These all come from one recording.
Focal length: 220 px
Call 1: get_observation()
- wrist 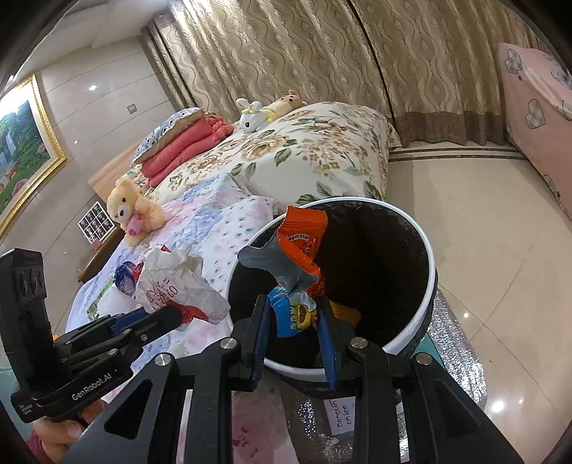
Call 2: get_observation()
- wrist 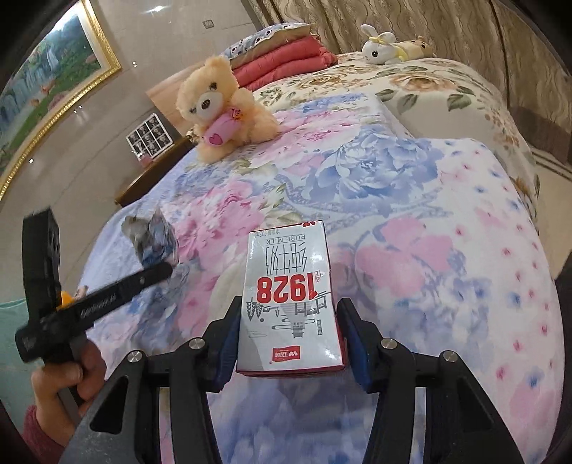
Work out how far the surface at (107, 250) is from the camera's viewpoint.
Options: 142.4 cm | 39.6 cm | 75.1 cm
39.6 cm
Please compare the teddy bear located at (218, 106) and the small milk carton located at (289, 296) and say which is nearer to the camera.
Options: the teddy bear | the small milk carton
the small milk carton
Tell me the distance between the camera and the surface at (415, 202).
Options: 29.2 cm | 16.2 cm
16.2 cm
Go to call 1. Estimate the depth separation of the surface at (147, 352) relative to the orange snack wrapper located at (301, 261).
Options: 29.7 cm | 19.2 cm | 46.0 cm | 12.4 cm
12.4 cm
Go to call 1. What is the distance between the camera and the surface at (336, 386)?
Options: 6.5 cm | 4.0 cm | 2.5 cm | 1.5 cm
6.5 cm
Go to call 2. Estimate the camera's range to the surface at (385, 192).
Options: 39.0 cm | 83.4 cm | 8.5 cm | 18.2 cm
18.2 cm
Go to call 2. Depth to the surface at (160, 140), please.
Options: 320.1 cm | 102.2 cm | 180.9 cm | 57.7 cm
102.2 cm
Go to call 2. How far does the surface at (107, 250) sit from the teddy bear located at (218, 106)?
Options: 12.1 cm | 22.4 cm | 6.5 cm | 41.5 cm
41.5 cm
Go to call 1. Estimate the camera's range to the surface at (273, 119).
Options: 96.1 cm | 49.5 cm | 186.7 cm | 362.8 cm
96.1 cm
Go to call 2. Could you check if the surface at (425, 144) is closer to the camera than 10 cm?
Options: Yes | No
No
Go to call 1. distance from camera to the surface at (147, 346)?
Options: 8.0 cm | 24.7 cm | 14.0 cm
24.7 cm
